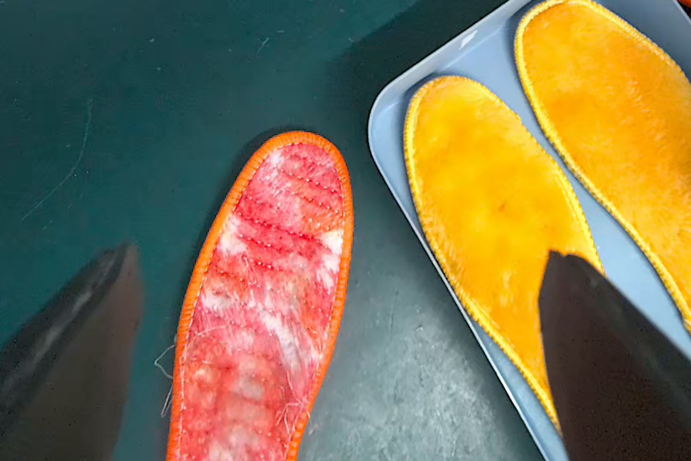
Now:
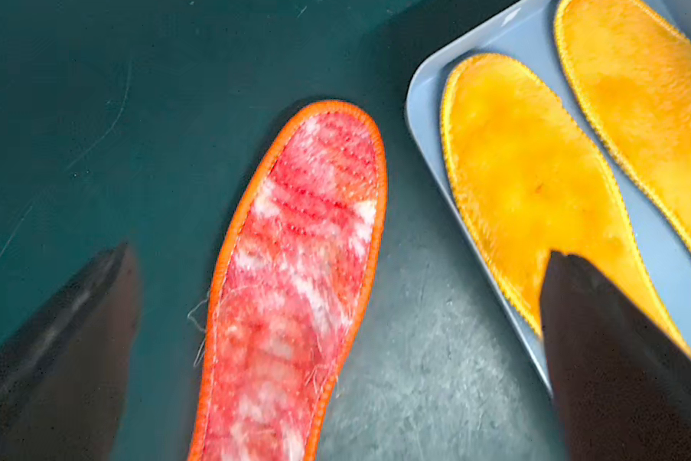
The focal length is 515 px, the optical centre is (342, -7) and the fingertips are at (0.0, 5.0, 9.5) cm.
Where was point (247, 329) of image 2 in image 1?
[215, 371]
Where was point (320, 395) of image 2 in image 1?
[292, 434]
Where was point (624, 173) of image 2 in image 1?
[584, 187]
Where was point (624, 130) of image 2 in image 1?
[583, 146]
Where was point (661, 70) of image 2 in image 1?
[626, 83]
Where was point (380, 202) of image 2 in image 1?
[347, 231]
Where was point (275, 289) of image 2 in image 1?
[243, 327]
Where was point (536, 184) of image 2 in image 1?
[499, 203]
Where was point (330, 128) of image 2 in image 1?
[295, 159]
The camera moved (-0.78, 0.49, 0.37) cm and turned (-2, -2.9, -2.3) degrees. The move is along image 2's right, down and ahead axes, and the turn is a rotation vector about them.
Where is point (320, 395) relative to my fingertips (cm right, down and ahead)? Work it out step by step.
Match in image 1: (292, 434)
Lens distortion: small
Corrected for the turn = (292, 434) rotated by (2, 2.9, 2.3) degrees = (303, 400)
Parallax in x = 303 - 320 = -17 px
Pixels from centre = 303 - 342 = -39 px
Depth = (focal length × move right - pixels from centre × move ahead) / parallax = (515 × (-0.78) - (-39) × 0.37) / (-17) = (-401.7 - (-14.43)) / (-17) = -387.27 / (-17) = 22.8 cm
Right of the camera ≈ -1.0 cm
Down from the camera ≈ 16.7 cm
From the fingertips = (right, down, depth) - fingertips = (-1.0, 16.7, 22.8) - (0.0, 5.0, 9.5) = (-1.0, 11.7, 13.3) cm
Is that point where the fingertips would close? no
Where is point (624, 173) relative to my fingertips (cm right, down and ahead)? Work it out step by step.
Match in image 1: (584, 187)
Lens distortion: small
Corrected for the turn = (584, 187) rotated by (2, 2.9, 2.3) degrees = (605, 181)
Parallax in x = 605 - 624 = -19 px
Pixels from centre = 605 - 342 = 263 px
Depth = (focal length × move right - pixels from centre × move ahead) / parallax = (515 × (-0.78) - 263 × 0.37) / (-19) = (-401.7 - 97.31) / (-19) = -499.01 / (-19) = 26.3 cm
Right of the camera ≈ 14.4 cm
Down from the camera ≈ 8.6 cm
From the fingertips = (right, down, depth) - fingertips = (14.4, 8.6, 26.3) - (0.0, 5.0, 9.5) = (14.4, 3.6, 16.8) cm
Is that point where the fingertips would close? no
